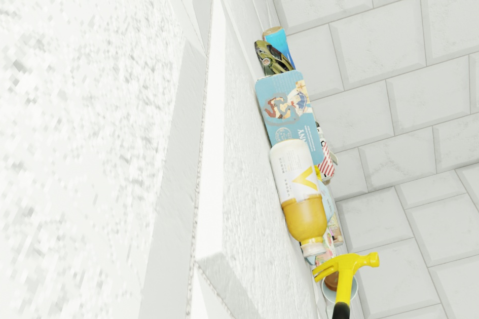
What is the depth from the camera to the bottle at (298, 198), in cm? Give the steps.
Edges: (286, 140), (314, 256)
Actual span across the line of sight ~ 19.3 cm
Span in pixels = sqrt((314 - 286)**2 + (256 - 140)**2) = 119 px
Focal length ~ 470 px
Distance from the camera = focal length * actual span / span in pixels = 470 * 19.3 / 119 = 76.2 cm
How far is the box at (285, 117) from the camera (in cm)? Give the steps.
Edges: (287, 71), (314, 164)
Actual span across the line of sight ~ 17.2 cm
Span in pixels = sqrt((314 - 287)**2 + (164 - 71)**2) = 97 px
Distance from the camera = focal length * actual span / span in pixels = 470 * 17.2 / 97 = 83.3 cm
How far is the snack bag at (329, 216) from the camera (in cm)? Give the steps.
Edges: (326, 185), (313, 265)
Actual span across the line of sight ~ 16.2 cm
Span in pixels = sqrt((326 - 313)**2 + (265 - 185)**2) = 81 px
Distance from the camera = focal length * actual span / span in pixels = 470 * 16.2 / 81 = 94.0 cm
